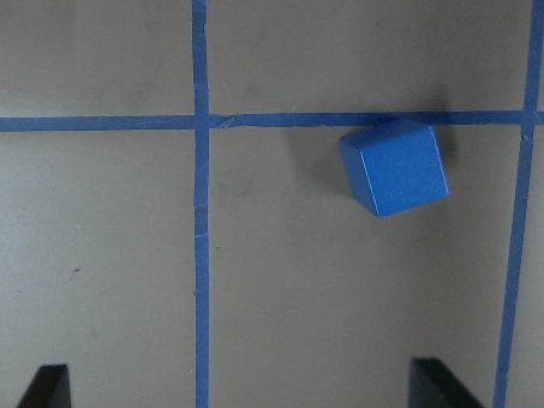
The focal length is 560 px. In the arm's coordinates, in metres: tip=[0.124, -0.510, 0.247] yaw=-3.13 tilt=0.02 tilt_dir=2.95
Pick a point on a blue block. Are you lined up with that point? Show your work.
Blue block: pixel (393, 163)
Where the gripper would land: (204, 212)
Offset right in the picture ≈ 0.118 m
Offset up in the picture ≈ 0.039 m
Picture right, in the arm's axes = (cos(yaw), sin(yaw)) = (cos(-3.13), sin(-3.13)) = (-1.000, -0.012)
Picture up, in the arm's axes = (-sin(yaw), cos(yaw)) = (0.012, -1.000)
Move = offset right · picture right + offset up · picture up = 0.118 · (-1.000, -0.012) + 0.039 · (0.012, -1.000) = (-0.118, -0.040) m
New position = tip + move = (0.124, -0.510) + (-0.118, -0.040) = (0.006, -0.550) m
Distance to move = √((-0.118)² + (-0.040)²) = 0.125 m
Lined up (within 0.02 m)? 0.125 ≥ 0.02, so no
